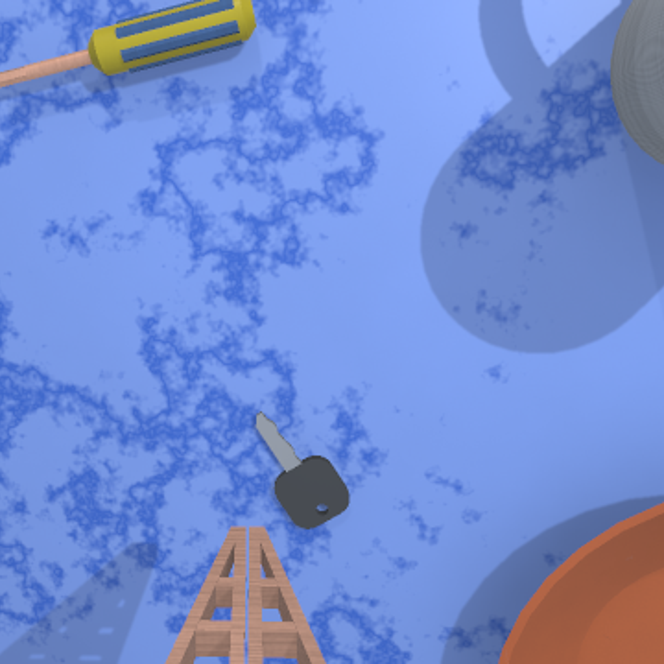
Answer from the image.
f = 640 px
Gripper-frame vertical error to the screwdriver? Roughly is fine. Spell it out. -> one hundred fifteen millimetres up
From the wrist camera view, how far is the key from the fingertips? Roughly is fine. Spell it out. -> sixty-six millimetres
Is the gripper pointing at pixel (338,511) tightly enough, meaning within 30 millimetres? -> nope
